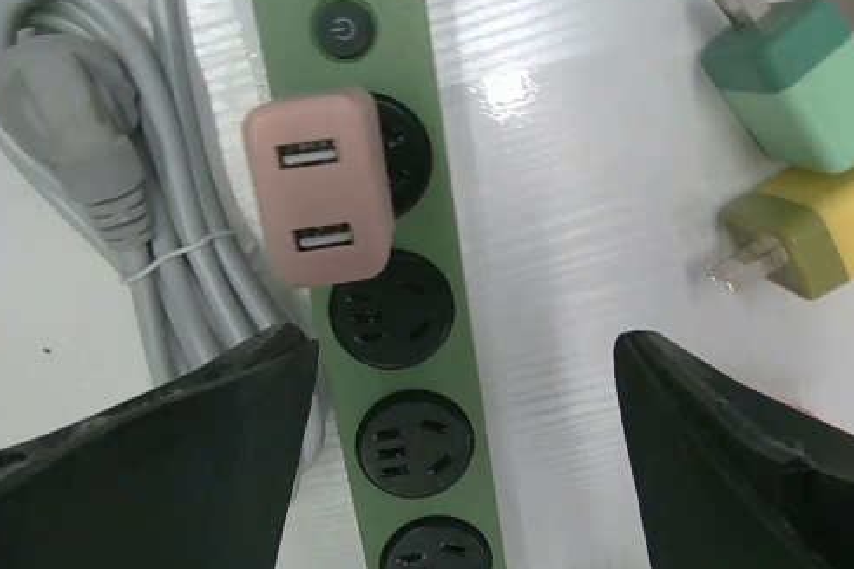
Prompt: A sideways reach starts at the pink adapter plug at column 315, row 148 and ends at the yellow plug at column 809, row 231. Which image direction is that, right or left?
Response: Right.

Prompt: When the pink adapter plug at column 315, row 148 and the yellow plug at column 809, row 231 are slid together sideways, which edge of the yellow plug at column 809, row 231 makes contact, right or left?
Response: Left.

